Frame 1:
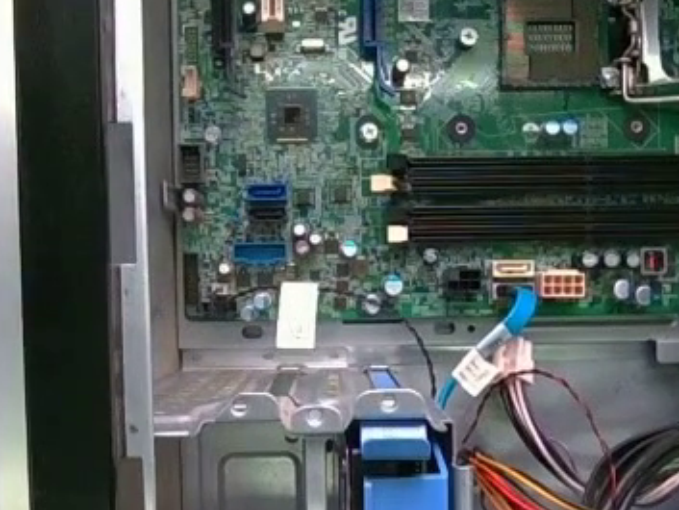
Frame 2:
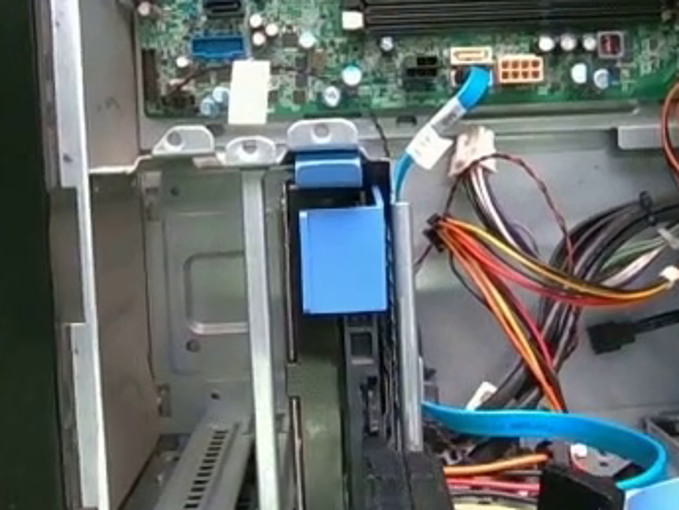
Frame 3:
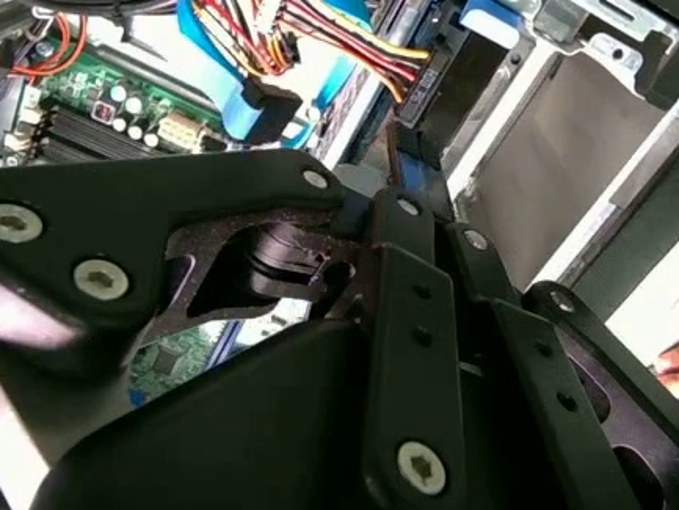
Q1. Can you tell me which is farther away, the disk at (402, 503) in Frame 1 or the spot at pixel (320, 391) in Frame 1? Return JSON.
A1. {"answer": "spot at pixel (320, 391) in Frame 1"}

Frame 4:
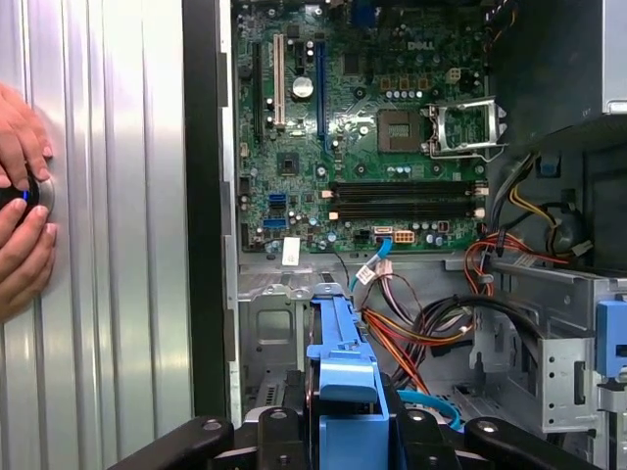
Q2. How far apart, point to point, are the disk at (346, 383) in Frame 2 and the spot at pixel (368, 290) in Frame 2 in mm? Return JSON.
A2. {"answer_mm": 26}

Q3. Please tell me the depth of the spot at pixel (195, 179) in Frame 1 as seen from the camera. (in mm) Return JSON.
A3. {"answer_mm": 314}

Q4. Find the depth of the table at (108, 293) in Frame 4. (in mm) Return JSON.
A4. {"answer_mm": 396}

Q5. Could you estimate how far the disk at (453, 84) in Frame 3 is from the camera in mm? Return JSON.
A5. {"answer_mm": 184}

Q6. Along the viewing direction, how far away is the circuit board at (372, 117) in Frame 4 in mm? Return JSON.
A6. {"answer_mm": 380}

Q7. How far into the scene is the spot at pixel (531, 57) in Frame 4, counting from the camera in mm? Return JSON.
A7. {"answer_mm": 316}

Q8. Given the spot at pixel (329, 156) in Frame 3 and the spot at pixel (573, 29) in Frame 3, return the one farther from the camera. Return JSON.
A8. {"answer": "spot at pixel (329, 156) in Frame 3"}

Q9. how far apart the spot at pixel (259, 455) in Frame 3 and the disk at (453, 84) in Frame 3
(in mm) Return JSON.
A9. {"answer_mm": 143}

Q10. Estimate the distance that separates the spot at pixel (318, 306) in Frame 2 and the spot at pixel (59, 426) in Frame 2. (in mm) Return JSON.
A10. {"answer_mm": 66}

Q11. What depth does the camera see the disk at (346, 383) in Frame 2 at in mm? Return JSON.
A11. {"answer_mm": 204}

